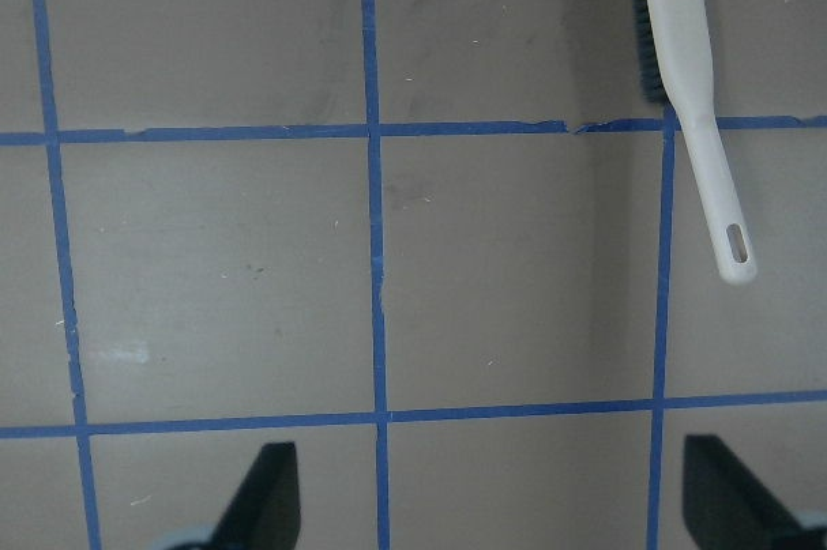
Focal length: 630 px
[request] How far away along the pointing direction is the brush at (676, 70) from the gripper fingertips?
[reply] Close to 12.0 inches.
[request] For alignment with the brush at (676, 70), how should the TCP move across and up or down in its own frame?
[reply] Move the gripper 6.0 inches right and 5.4 inches up.
